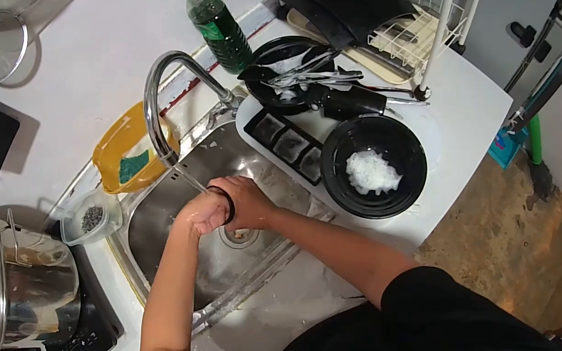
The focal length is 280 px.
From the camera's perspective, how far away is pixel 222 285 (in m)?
0.640

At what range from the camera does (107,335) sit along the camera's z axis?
426 millimetres

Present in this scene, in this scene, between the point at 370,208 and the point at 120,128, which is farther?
the point at 120,128

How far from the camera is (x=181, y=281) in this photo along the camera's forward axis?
1.244 feet

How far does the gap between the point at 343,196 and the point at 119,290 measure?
1.653 ft

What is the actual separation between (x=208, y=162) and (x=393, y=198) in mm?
452

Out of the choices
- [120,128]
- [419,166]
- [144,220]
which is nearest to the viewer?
[419,166]

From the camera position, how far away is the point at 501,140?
1.201m

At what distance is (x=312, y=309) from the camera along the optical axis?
0.432 m

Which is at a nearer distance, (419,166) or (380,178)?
(419,166)

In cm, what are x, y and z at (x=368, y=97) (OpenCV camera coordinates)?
(15.3, -13.2, 45.9)

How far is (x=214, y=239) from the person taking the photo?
695 millimetres

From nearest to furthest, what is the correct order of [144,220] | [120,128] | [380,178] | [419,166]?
[419,166] → [380,178] → [120,128] → [144,220]

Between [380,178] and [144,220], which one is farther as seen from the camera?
[144,220]

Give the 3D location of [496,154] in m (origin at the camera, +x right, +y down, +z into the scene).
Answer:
(1.188, -0.106, 1.217)

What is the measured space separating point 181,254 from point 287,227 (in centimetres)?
17.4

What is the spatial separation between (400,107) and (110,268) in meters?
0.704

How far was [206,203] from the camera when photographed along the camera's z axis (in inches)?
18.31

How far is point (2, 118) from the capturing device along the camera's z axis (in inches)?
11.56

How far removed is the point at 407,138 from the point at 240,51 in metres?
0.381

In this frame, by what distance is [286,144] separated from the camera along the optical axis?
517 millimetres

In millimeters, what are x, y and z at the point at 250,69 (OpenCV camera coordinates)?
(-56, -206, 519)

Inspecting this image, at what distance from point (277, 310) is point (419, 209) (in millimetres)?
297
